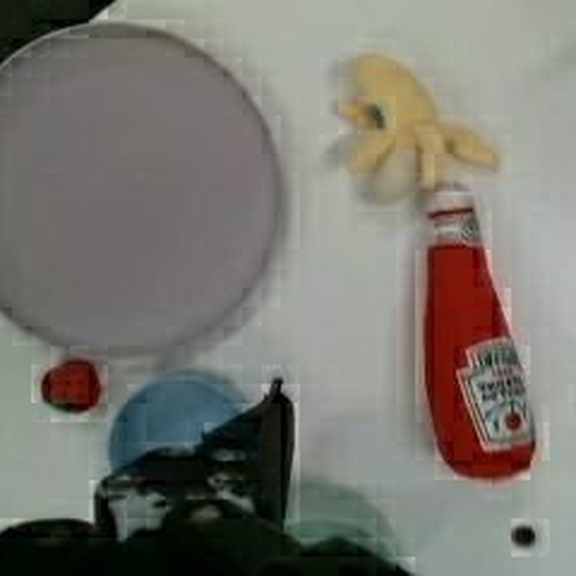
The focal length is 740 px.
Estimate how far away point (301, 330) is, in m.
0.56
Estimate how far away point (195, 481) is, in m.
0.11
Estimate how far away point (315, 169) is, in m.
0.56
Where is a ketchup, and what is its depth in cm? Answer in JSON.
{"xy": [483, 426], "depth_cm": 52.0}
